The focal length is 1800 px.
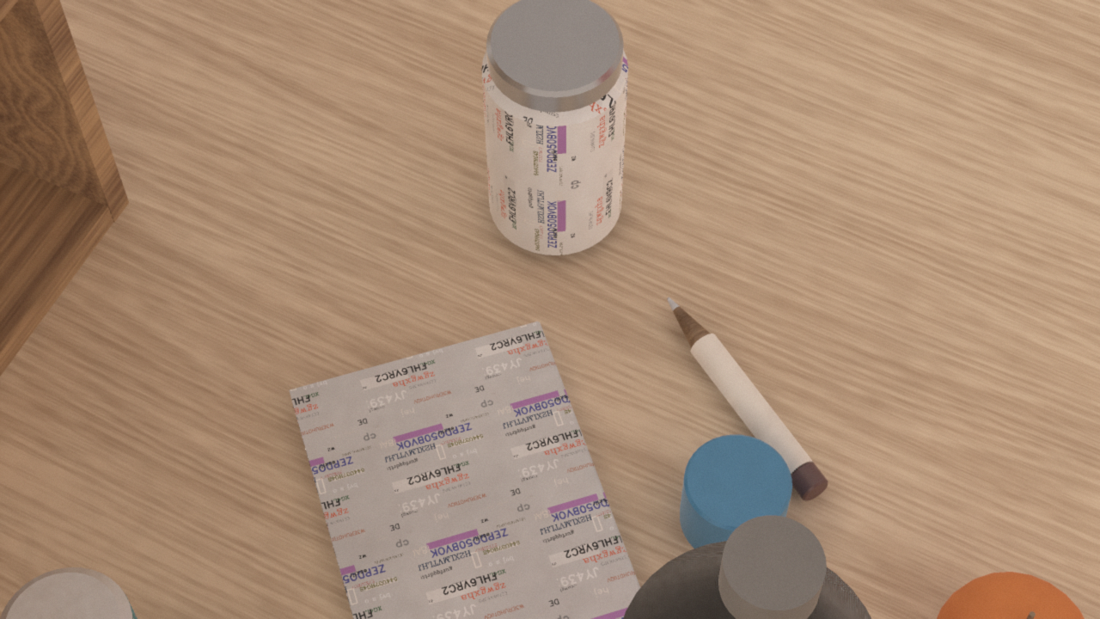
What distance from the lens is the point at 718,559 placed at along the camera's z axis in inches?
22.07

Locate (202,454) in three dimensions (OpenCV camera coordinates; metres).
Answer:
(-0.172, 0.072, 0.891)

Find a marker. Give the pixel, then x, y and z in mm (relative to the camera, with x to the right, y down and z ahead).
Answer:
(750, 404), at (99, 47, 888)

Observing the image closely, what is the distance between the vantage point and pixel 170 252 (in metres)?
0.96

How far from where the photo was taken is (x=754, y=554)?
52.1 centimetres

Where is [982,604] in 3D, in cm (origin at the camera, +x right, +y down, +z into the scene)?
(18.8, 12.8, 78.1)

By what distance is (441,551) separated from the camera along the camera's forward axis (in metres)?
0.85

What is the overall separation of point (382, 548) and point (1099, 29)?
0.52 m

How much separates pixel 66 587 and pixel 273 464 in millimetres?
190

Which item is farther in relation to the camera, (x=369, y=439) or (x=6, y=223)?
(x=6, y=223)

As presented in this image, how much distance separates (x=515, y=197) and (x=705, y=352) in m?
0.12

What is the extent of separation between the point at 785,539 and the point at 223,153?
21.67 inches

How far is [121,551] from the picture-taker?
2.830 ft

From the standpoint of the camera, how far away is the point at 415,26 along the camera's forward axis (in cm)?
104.0

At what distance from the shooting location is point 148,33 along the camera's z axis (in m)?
1.04

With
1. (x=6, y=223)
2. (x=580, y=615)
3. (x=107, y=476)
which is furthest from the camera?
(x=6, y=223)

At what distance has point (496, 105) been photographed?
863mm

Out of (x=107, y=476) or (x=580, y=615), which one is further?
(x=107, y=476)
